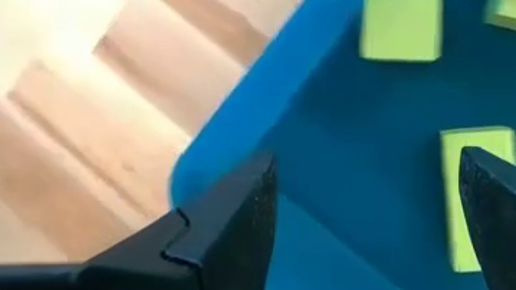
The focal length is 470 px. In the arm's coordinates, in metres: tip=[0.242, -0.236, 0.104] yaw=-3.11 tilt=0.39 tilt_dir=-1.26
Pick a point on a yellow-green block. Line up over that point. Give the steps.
Yellow-green block: at (495, 138)
Spot straight below the gripper: (379, 131)
Offset right in the picture ~ 0.049 m
Offset up in the picture ~ -0.002 m
Picture right, in the arm's axes = (cos(yaw), sin(yaw)) = (cos(-3.11), sin(-3.11)) = (-1.000, -0.032)
Picture up, in the arm's axes = (-sin(yaw), cos(yaw)) = (0.032, -1.000)
Move = offset right * picture right + offset up * picture up = 0.049 * (-1.000, -0.032) + (-0.002) * (0.032, -1.000) = (-0.049, 0.000) m
Target = tip + move = (0.242, -0.236) + (-0.049, 0.000) = (0.193, -0.236) m
Distance to move = sqrt((-0.049)**2 + 0.000**2) = 0.049 m
Already lined up (within 0.02 m)? 0.049 >= 0.02, so no
